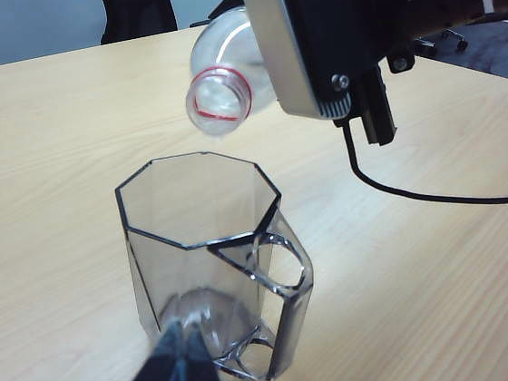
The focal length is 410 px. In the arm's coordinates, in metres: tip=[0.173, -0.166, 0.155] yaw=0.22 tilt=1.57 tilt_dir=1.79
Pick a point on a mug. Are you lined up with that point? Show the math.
Mug: at (200, 253)
Going straight down, the gripper lands: below the picture
Offset right in the picture ≈ -0.004 m
Offset up in the picture ≈ 0.070 m
Picture right, in the arm's axes = (cos(yaw), sin(yaw)) = (cos(0.22), sin(0.22)) = (0.976, 0.218)
Picture up, in the arm's axes = (-sin(yaw), cos(yaw)) = (-0.218, 0.976)
Move = offset right × picture right + offset up × picture up = -0.004 × (0.976, 0.218) + 0.070 × (-0.218, 0.976) = (-0.019, 0.067) m
Target = tip + move = (0.173, -0.166) + (-0.019, 0.067) = (0.154, -0.099) m
Distance to move = √((-0.019)² + 0.067²) = 0.070 m
Lined up (within 0.02 m)? 0.070 ≥ 0.02, so no
